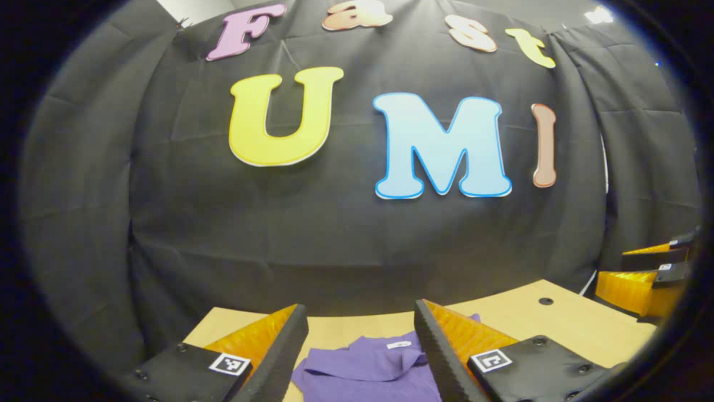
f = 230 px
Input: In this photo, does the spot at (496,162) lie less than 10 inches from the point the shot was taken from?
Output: Nope
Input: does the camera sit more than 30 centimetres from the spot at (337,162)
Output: Yep
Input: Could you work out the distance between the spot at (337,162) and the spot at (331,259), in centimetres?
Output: About 28.1 centimetres
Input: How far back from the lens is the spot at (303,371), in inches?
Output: About 12.7 inches
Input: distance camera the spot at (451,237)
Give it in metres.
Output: About 0.577 metres
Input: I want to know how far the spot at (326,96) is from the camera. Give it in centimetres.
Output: About 58.3 centimetres
